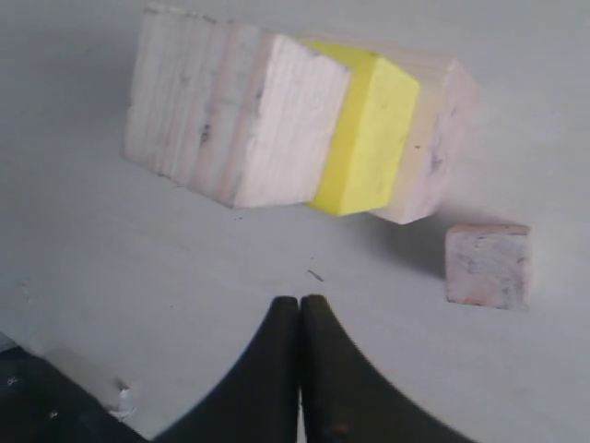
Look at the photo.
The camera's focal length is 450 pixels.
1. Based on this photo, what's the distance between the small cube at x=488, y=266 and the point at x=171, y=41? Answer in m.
Approx. 0.185 meters
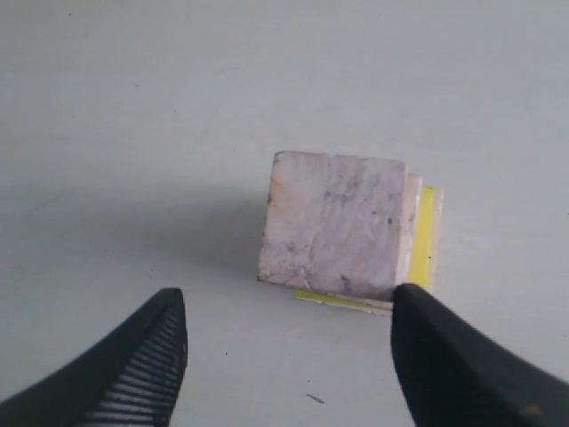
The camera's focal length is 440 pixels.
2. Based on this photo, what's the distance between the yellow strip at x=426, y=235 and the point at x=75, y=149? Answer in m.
Approx. 0.348 meters
